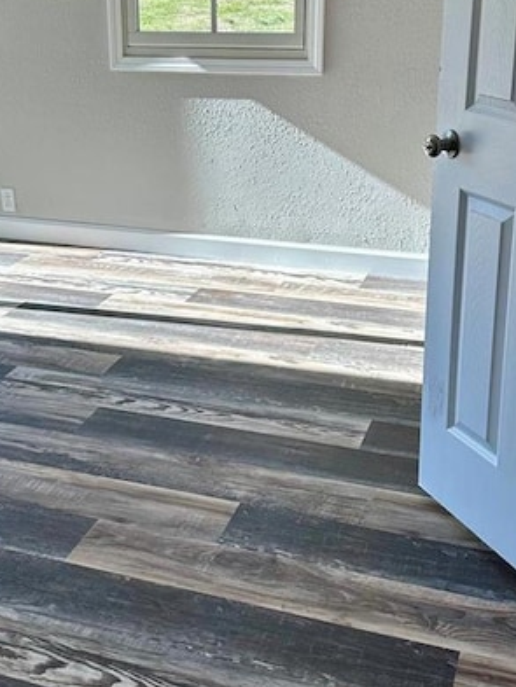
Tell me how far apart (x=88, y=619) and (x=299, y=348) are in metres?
1.58

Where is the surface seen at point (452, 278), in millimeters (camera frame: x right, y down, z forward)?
(452, -156, 2433)

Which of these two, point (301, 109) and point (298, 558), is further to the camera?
point (301, 109)

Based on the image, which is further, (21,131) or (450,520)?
(21,131)

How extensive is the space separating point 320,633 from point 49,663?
0.56 m

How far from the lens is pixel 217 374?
338 cm

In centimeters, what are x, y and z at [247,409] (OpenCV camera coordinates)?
(-4, 20, 315)

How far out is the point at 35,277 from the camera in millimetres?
4251

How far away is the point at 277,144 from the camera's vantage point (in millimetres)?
4222

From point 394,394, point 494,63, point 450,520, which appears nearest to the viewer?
point 494,63

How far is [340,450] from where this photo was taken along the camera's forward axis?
2.93 meters

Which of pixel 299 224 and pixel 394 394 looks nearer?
pixel 394 394

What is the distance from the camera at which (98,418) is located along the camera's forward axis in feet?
10.1

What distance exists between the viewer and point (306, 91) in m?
4.10

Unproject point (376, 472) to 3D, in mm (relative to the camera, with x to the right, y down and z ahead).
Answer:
(314, 342, 2822)

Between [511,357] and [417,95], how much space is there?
6.49ft

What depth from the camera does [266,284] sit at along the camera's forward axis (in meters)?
4.23

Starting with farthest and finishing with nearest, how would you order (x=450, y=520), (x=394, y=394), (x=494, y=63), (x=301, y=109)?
(x=301, y=109)
(x=394, y=394)
(x=450, y=520)
(x=494, y=63)

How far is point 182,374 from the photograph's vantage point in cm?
337

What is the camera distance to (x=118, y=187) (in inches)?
177

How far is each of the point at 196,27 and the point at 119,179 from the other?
76 cm

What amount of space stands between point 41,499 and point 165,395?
683 millimetres

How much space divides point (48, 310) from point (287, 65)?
4.58ft
